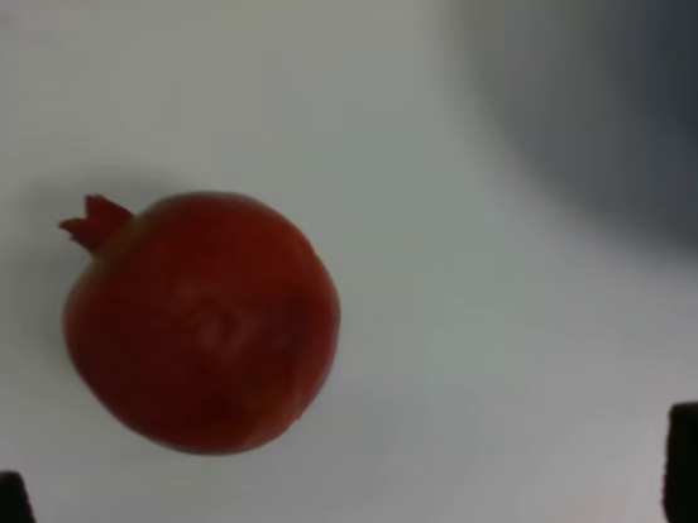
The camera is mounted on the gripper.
Query: What's the distance to the spot at 56,403 from the camera position?
Result: 22.5 centimeters
Query: What's the distance to the spot at 589,9 from the camera position?
Result: 24.9 centimeters
Query: What's the distance to the spot at 108,56 from the camera position?
Result: 23.5 centimeters
Query: What's the distance to the spot at 489,77 from the camera position?
Result: 24.3 centimeters
